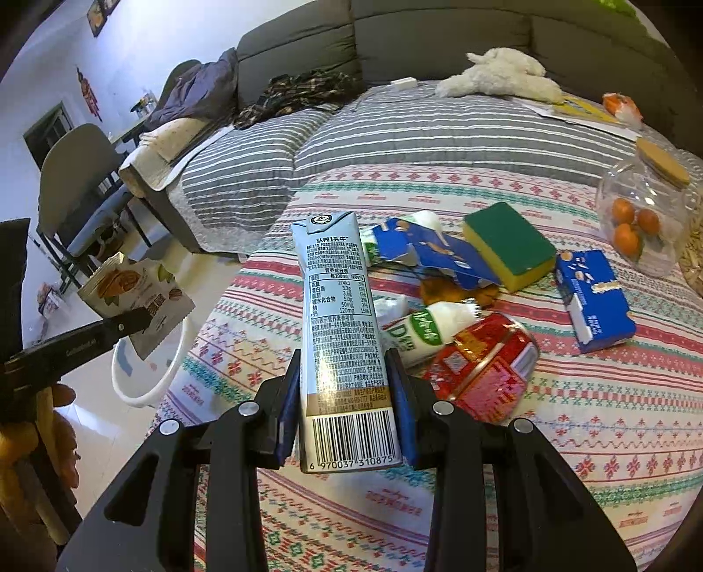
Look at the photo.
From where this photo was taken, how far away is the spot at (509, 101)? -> 0.360m.
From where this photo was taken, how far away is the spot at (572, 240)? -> 0.218m.
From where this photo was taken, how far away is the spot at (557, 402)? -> 0.143m.
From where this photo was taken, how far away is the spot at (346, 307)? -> 0.104m.
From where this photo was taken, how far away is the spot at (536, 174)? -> 0.291m.
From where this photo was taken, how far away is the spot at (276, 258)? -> 0.324m.
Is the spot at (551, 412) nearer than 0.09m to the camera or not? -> No.
